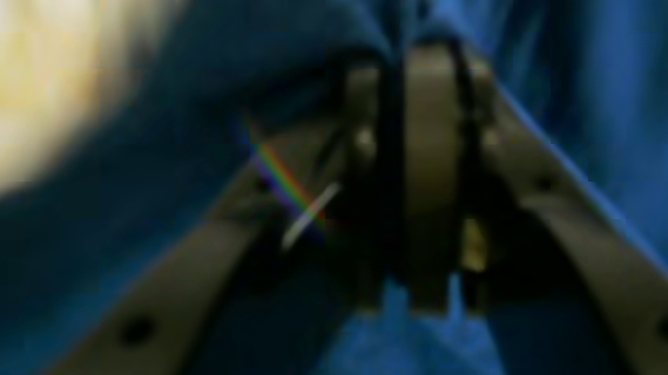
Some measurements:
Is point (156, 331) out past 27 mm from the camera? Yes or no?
yes
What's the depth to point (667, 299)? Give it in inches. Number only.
2.5
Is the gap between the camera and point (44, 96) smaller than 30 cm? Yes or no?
yes
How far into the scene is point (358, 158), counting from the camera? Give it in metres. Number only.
0.094
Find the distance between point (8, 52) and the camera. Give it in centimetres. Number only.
16.0
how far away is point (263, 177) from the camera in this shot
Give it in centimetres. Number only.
9.0
